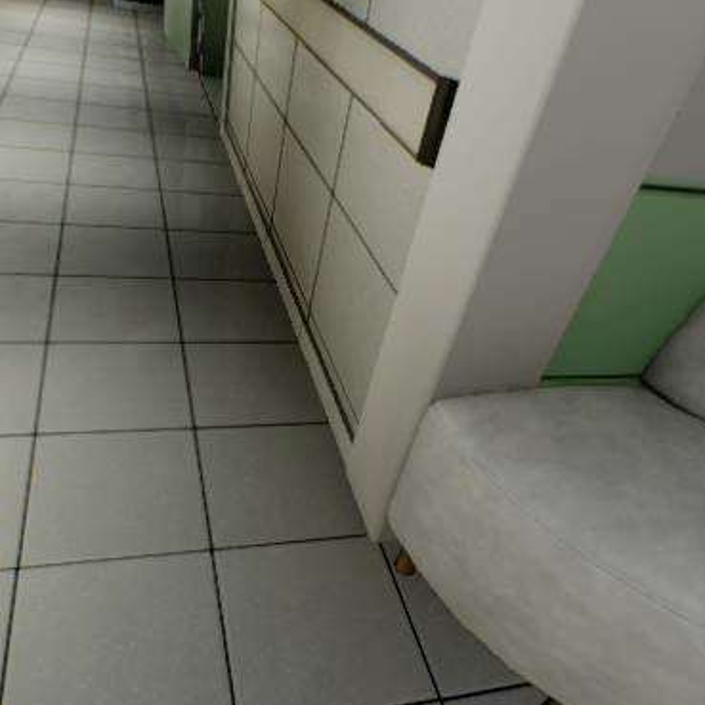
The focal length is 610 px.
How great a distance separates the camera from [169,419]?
6.69ft

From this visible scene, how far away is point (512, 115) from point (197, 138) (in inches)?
143

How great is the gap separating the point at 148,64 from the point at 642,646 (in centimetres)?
610

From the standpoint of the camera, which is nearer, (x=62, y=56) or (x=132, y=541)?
(x=132, y=541)

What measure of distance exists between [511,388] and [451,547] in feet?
1.38

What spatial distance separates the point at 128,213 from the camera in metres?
3.23

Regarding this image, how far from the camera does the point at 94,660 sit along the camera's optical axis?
1.34 meters

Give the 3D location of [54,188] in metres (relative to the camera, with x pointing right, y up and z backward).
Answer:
(-1.63, 0.89, -3.29)

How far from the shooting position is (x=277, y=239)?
3.00 meters

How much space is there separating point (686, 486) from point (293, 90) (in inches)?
87.0

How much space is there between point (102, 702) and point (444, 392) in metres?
1.06

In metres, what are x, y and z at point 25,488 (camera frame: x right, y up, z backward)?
(-0.95, -0.40, -1.68)

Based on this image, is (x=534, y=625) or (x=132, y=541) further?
(x=132, y=541)

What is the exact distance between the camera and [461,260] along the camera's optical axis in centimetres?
135

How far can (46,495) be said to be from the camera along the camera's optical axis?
5.51 ft

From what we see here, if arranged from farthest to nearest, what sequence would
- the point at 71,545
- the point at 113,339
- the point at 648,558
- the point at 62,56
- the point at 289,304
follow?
the point at 62,56, the point at 289,304, the point at 113,339, the point at 71,545, the point at 648,558

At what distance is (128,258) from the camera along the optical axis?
2847mm

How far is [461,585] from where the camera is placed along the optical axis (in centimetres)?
142

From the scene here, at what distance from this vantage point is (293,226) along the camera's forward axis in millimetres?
2734

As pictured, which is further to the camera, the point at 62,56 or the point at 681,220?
the point at 62,56

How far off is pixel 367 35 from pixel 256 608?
1.59 metres

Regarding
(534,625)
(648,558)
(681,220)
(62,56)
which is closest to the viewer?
(648,558)

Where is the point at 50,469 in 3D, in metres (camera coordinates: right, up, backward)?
(-0.91, -0.35, -1.76)
